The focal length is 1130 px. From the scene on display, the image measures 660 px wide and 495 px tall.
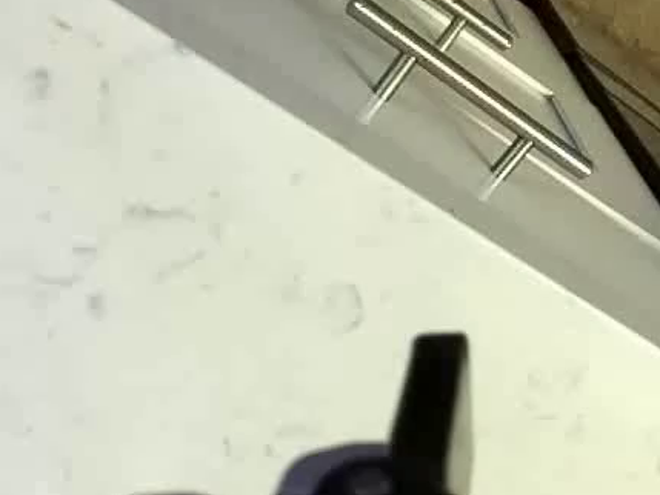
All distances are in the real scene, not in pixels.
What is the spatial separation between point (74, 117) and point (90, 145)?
0.01 metres

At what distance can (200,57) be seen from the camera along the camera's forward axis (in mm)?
416

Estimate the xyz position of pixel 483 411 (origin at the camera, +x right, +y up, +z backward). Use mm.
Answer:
(67, -72, -491)

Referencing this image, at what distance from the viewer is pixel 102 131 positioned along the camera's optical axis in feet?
1.40

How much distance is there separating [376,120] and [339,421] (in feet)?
0.42

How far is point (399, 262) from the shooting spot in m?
0.46

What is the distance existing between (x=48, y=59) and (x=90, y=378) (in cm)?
13.0

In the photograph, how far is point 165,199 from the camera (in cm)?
44.0

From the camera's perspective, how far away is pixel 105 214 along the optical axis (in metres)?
0.44

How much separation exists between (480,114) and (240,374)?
246 millimetres

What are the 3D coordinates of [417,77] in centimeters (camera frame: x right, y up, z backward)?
(4.9, 9.4, -62.8)

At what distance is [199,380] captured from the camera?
0.48m

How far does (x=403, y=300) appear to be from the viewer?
1.523 feet

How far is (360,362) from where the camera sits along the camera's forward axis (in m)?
0.48

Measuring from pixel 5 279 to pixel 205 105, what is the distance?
10.1cm

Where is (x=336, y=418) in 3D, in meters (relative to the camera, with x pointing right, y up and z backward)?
(0.004, -0.073, -0.488)

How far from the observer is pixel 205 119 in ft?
1.40
